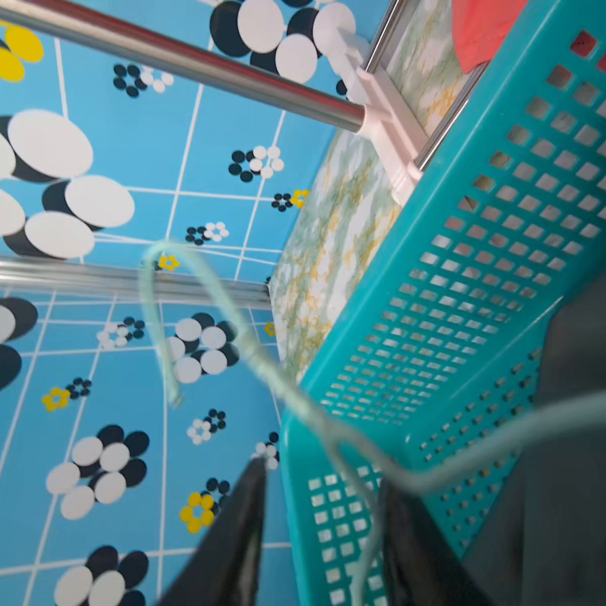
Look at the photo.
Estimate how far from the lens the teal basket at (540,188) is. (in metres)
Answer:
~0.158 metres
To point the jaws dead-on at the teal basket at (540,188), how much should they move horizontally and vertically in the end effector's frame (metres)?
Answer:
Right 0.104 metres, then up 0.054 metres
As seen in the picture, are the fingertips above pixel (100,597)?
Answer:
Yes
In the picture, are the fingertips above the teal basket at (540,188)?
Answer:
No
